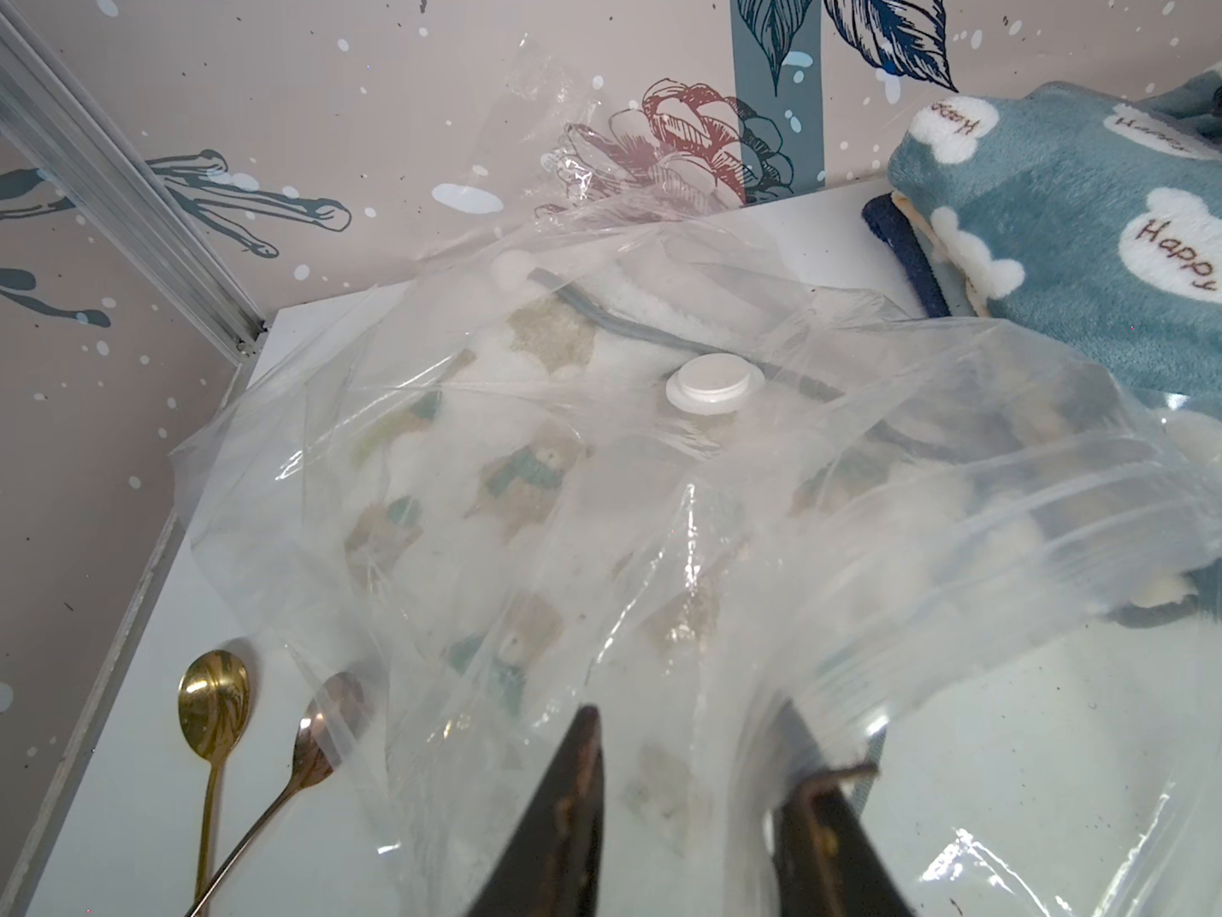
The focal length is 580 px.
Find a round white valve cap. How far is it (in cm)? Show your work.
Position in the image: (713, 384)
Edge pixels: (666, 384), (762, 384)
Size in the image = 762 - 666 = 96 px
Physical size ≈ 6.3 cm
Distance from the camera = focal length · physical size / size in the image = 580 · 6.3 / 96 = 38.1 cm
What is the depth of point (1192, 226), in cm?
29.2
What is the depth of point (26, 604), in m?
0.387
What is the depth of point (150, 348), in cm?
51.7
